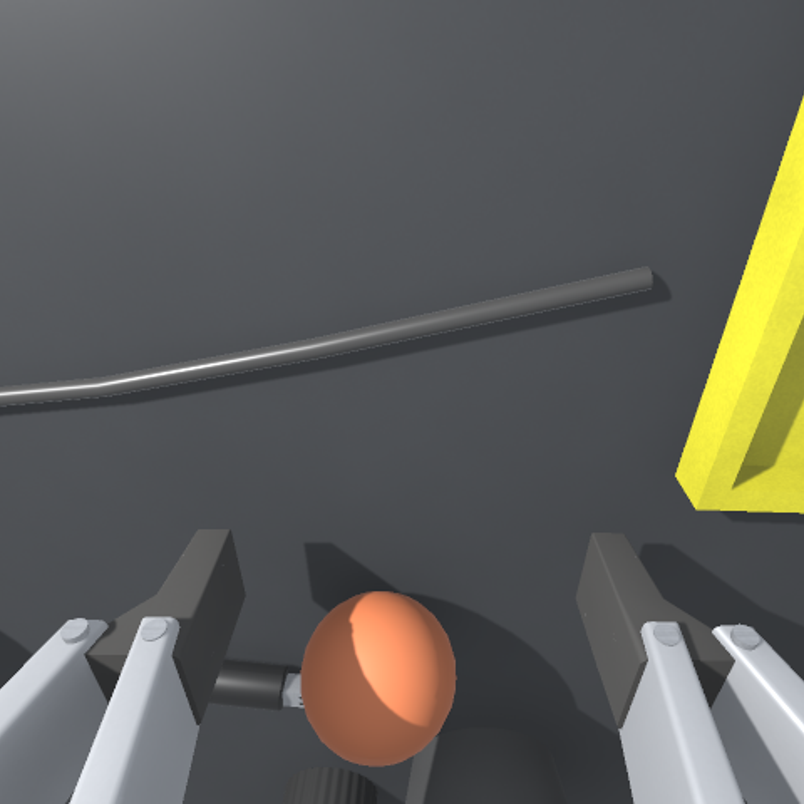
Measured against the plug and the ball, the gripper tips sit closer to the ball.
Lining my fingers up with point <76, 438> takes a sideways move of 8.6 cm to the left.
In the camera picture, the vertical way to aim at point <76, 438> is up.
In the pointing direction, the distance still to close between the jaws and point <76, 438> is 1.8 cm.
